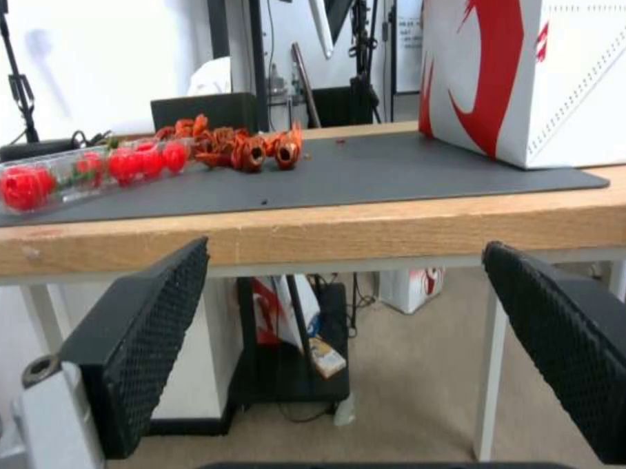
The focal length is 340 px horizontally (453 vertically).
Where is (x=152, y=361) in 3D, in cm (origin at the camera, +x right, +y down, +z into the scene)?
(-4.0, 2.4, 8.3)

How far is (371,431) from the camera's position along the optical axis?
1.103m

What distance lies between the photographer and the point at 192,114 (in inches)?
30.61

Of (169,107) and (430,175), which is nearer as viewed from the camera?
(430,175)

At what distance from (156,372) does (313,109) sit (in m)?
2.662

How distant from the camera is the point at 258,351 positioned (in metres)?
1.325

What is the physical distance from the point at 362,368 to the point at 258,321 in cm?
43.9

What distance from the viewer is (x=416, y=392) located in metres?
1.219

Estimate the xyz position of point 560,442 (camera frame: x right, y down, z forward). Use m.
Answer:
(0.762, 0.480, 1.009)

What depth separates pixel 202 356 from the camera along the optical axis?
1.091 meters

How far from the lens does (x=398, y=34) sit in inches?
94.76

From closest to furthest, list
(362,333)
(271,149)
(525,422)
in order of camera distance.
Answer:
(271,149) < (525,422) < (362,333)

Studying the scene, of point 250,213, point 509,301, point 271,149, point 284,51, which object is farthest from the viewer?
point 284,51

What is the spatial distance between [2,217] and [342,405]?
104.0 cm

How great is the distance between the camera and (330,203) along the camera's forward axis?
25.8 centimetres

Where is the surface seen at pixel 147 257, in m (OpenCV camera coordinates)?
(-0.120, 0.013, 0.243)

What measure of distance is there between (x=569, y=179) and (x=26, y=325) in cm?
132.9

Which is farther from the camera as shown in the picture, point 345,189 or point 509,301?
point 345,189

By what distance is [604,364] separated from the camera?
71 mm

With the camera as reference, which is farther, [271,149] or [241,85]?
[241,85]

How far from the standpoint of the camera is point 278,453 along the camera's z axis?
106.5cm

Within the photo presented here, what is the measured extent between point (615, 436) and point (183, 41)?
3.468ft

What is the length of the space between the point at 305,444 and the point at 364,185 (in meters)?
0.958
